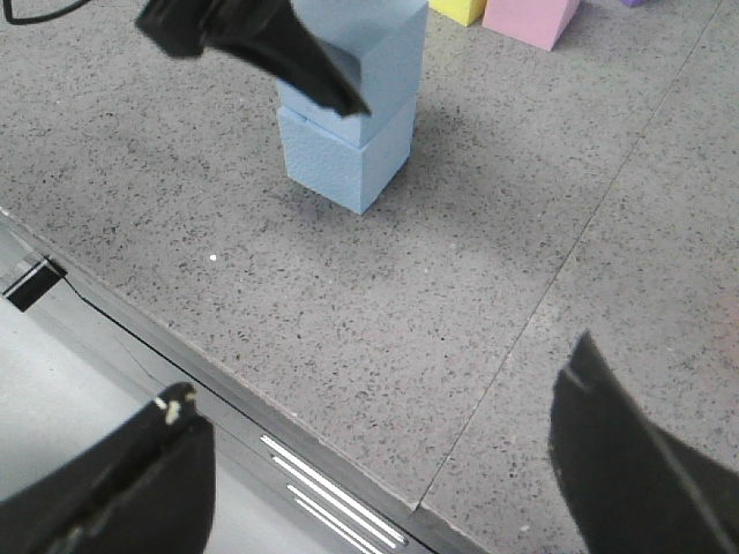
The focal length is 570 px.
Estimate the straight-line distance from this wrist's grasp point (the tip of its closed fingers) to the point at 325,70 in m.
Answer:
0.18

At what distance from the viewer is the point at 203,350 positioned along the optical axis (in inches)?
12.44

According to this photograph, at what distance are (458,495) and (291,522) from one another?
0.84 m

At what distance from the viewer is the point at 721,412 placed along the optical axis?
0.30 m

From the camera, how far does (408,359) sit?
31.5 cm

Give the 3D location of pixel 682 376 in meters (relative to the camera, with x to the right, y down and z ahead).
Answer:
(0.173, 0.062, 0.313)

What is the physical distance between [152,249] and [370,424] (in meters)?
0.17

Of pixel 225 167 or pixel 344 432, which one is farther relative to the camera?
pixel 225 167

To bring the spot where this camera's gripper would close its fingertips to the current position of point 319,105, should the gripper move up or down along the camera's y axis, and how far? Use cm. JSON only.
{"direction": "up", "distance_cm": 11.1}

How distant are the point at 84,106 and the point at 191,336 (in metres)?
0.21

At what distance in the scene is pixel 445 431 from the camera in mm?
295

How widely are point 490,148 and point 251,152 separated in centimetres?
16.6

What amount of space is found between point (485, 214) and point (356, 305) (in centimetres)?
10.7

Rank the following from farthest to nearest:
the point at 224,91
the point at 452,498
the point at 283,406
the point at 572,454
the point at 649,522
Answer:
the point at 224,91
the point at 283,406
the point at 452,498
the point at 572,454
the point at 649,522

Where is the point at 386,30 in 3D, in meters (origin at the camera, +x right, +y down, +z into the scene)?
(0.010, -0.113, 0.276)

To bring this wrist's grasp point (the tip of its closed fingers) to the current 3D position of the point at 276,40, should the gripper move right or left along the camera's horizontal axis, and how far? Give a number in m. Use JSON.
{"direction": "left", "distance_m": 0.040}

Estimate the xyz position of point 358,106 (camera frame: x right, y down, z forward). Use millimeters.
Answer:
(-4, -76, 276)

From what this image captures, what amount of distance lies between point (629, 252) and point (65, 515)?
0.35 metres

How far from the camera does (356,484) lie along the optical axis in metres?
0.32

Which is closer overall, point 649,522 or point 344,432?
point 649,522

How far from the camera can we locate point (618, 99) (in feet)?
1.40

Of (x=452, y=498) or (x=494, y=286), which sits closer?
(x=452, y=498)

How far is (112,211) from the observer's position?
1.193ft

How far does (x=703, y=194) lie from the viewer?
0.38 meters

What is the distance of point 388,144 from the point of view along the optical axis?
345mm

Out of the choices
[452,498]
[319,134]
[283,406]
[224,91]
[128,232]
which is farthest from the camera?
[224,91]

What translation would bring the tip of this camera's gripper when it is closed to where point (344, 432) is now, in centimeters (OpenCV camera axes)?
(-1.4, 5.5, 17.7)
